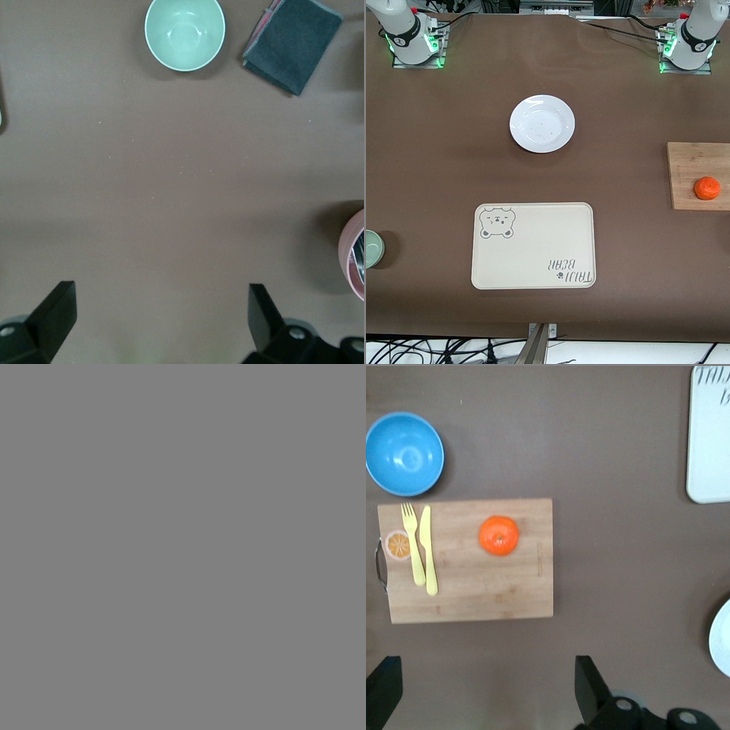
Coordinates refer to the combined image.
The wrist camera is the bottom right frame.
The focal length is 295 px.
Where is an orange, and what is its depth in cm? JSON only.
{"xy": [499, 534], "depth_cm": 50.4}
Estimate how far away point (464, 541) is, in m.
0.56
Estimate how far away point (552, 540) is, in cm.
57.0
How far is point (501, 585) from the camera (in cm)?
58.3
